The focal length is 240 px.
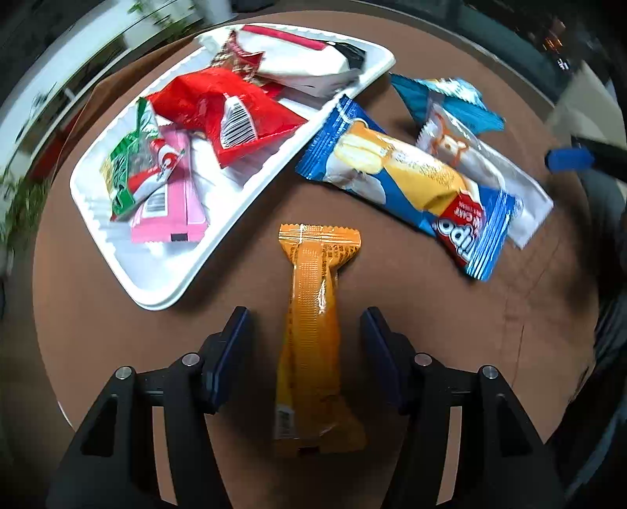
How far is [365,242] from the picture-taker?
160mm

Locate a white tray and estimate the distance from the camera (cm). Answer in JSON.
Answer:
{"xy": [165, 297], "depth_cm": 11.7}

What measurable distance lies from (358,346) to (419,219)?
0.088 m

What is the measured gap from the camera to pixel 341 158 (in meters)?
0.143

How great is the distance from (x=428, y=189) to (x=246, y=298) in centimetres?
13.3

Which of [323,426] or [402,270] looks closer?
[323,426]

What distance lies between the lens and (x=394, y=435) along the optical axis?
0.119m

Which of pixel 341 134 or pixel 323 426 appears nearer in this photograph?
pixel 323 426

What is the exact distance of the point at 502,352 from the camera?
0.420ft

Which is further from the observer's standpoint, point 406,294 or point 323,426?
point 406,294

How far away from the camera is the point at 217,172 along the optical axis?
17.3cm

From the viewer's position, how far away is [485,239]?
4.67 inches

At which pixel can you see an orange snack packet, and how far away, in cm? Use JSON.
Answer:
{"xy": [310, 332], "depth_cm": 10.9}

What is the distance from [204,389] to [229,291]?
3.81 inches

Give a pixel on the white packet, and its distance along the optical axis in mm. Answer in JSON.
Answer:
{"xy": [490, 172], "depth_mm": 116}

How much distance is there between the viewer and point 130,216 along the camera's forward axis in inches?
6.03

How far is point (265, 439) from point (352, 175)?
18.2 centimetres

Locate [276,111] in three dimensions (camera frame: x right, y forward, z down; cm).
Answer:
(-2.0, 13.9, -9.2)

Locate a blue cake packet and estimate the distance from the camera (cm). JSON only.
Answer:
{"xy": [411, 184], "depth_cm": 13.0}

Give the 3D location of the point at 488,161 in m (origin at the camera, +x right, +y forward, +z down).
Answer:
(0.117, 0.115, -0.058)

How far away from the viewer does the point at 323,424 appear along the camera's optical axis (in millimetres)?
102
